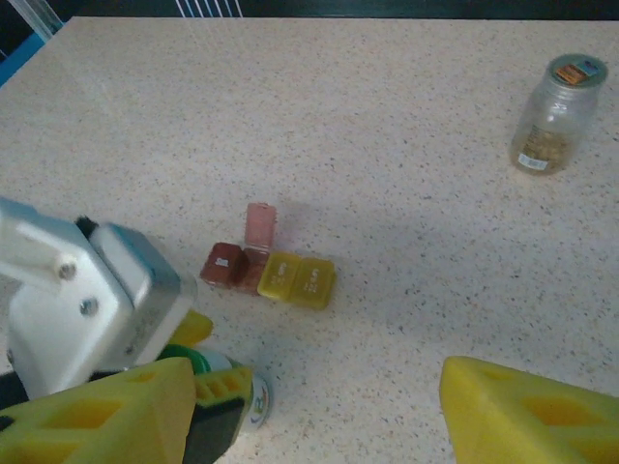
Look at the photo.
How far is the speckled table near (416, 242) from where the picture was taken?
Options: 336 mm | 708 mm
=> 336 mm
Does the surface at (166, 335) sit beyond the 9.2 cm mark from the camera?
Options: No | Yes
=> Yes
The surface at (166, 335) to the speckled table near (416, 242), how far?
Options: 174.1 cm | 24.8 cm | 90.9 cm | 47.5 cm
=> 24.8 cm
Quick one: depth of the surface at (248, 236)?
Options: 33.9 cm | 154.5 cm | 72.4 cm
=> 33.9 cm
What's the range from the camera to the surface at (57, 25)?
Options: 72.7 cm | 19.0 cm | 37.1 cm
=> 72.7 cm
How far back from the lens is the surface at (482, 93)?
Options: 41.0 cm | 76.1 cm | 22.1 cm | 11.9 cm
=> 41.0 cm
